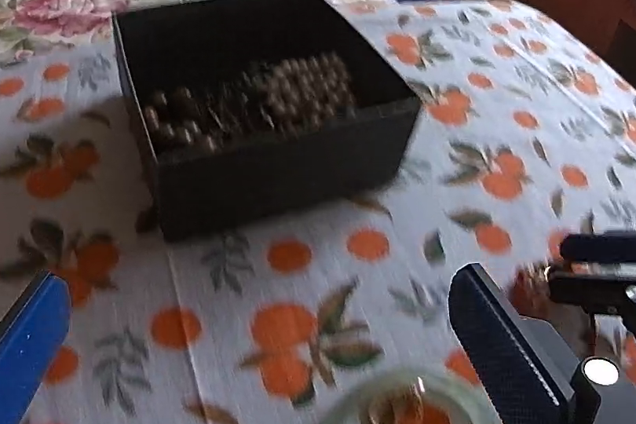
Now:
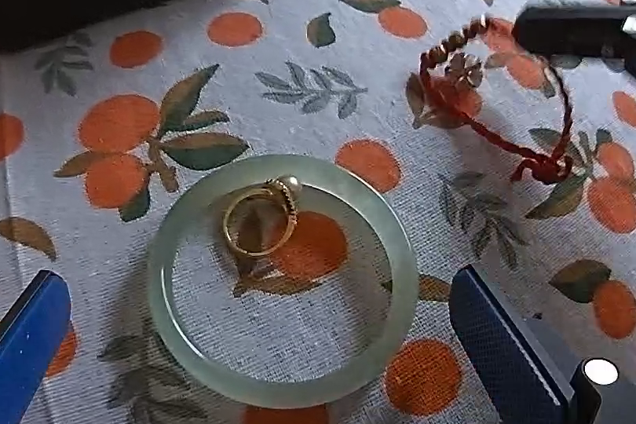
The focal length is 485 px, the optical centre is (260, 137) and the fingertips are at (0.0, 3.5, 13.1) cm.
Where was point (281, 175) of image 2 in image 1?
[411, 380]
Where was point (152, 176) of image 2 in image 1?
[314, 373]
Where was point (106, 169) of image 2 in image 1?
[277, 365]
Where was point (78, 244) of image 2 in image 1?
out of view
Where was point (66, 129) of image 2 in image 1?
[238, 327]
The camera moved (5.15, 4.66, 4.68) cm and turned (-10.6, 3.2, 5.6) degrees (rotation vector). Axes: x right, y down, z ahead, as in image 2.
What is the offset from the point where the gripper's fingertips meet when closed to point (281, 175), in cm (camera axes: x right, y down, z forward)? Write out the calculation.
Same point in image 1: (411, 380)
Lens distortion: too large to triangulate
Depth by eye ≈ 14.4 cm
Right of the camera = (x − centre x) × depth ÷ focal length = (281 − 260) × 14.4 ÷ 485 = 0.6 cm
Down from the camera = (y − centre y) × depth ÷ focal length = (175 − 137) × 14.4 ÷ 485 = 1.1 cm
From the fingertips = (right, down, depth) − fingertips = (0.6, 1.1, 14.4) − (0.0, 3.5, 13.1) = (0.6, -2.4, 1.3) cm
Would closing now pinch that exact spot? no
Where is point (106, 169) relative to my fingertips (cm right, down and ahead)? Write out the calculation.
Same point in image 1: (277, 365)
Lens distortion: significant, but it mostly cancels in the depth
Without the rotation = (277, 365) rotated by (10.6, -3.2, -5.6) degrees = (266, 262)
Parallax in x = 266 − 106 = 160 px
Pixels from centre = 266 − 260 = 6 px
Depth = (focal length × move right − pixels from centre × move ahead) ÷ parallax = (485 × 5.15 − 6 × 4.68) ÷ 160 = (2497.75 − 28.08) ÷ 160 = 2469.67 ÷ 160 = 15.4 cm
Right of the camera ≈ -5.1 cm
Down from the camera ≈ 1.1 cm
From the fingertips = (right, down, depth) − fingertips = (-5.1, 1.1, 15.4) − (0.0, 3.5, 13.1) = (-5.1, -2.4, 2.3) cm
Would closing now pinch that exact spot? no
